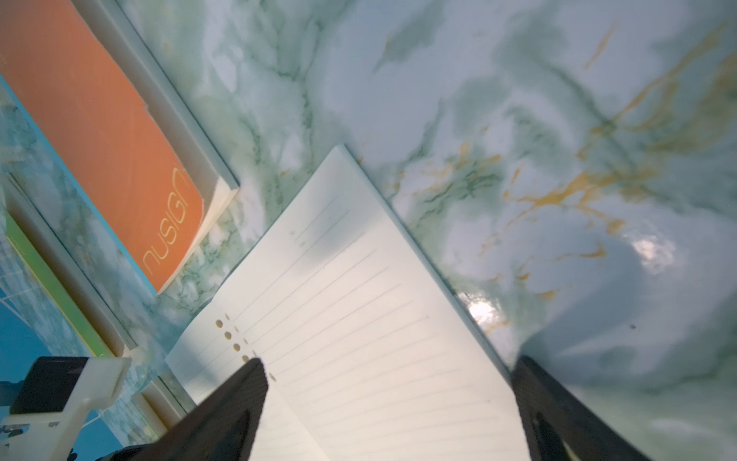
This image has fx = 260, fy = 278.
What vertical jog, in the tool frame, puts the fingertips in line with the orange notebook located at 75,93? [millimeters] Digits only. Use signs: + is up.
85
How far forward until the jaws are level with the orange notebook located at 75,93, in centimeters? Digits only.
10.1
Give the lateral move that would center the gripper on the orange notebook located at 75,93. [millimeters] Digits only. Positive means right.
-178
